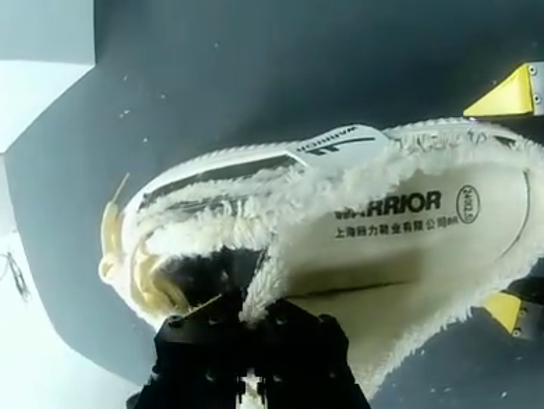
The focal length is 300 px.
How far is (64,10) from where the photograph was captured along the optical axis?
173mm

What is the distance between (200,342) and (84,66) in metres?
0.26

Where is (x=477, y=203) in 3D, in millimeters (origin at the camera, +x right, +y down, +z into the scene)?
(95, 1, 112)

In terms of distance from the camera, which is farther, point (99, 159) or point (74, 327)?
point (74, 327)

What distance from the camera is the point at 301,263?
0.499 ft

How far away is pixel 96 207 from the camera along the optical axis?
0.827 ft

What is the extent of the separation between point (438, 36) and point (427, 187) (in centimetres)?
8.0

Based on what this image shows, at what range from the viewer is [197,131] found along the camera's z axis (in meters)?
0.18

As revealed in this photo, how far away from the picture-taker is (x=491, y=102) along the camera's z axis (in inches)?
3.52

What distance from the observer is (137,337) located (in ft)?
0.92

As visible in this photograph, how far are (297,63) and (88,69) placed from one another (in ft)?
0.67

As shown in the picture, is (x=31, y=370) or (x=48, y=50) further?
(x=31, y=370)

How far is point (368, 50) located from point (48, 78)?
0.889 ft

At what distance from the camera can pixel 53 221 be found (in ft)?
1.01

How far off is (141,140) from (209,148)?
0.07m

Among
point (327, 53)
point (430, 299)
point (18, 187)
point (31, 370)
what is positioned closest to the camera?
point (430, 299)

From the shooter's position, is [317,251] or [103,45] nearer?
[317,251]

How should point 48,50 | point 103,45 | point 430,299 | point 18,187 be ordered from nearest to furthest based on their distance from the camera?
point 430,299, point 48,50, point 103,45, point 18,187

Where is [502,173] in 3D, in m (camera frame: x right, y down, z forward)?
(0.107, -0.012, 0.105)

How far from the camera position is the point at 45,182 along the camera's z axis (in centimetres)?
29.8

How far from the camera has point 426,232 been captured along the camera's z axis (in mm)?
125

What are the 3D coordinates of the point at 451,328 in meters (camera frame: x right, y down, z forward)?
(0.113, 0.078, 0.147)
